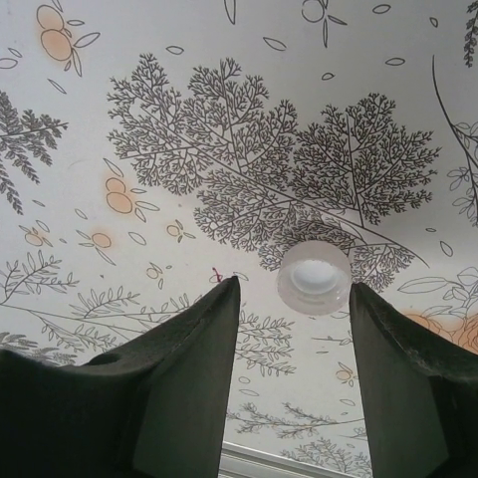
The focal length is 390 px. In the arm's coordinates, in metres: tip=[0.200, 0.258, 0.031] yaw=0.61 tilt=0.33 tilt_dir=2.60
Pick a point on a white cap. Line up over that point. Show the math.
White cap: pixel (315, 276)
Spot straight below the gripper: (298, 267)
Offset right in the picture ≈ 0.007 m
Offset up in the picture ≈ -0.004 m
Picture right, in the arm's axes = (cos(yaw), sin(yaw)) = (cos(0.61), sin(0.61)) = (0.820, 0.573)
Picture up, in the arm's axes = (-sin(yaw), cos(yaw)) = (-0.573, 0.820)
Move = offset right * picture right + offset up * picture up = 0.007 * (0.820, 0.573) + (-0.004) * (-0.573, 0.820) = (0.008, 0.001) m
New position = tip + move = (0.200, 0.258) + (0.008, 0.001) = (0.208, 0.259) m
Length of the move = sqrt(0.008^2 + 0.001^2) = 0.008 m
Already lined up (within 0.02 m)? 0.008 < 0.02, so yes
